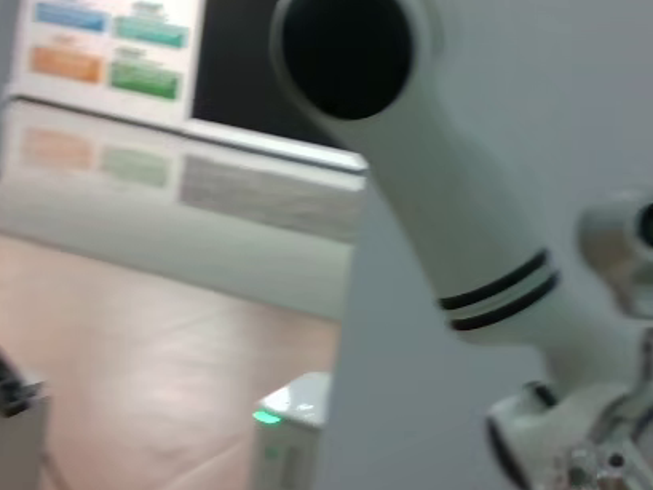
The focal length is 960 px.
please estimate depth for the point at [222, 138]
583.0 cm
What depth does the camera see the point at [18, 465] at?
129.9 cm
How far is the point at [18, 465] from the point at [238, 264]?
291.7 cm
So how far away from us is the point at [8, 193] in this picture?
456.7 cm
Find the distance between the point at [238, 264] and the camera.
420.9 cm
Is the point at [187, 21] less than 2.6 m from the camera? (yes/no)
no
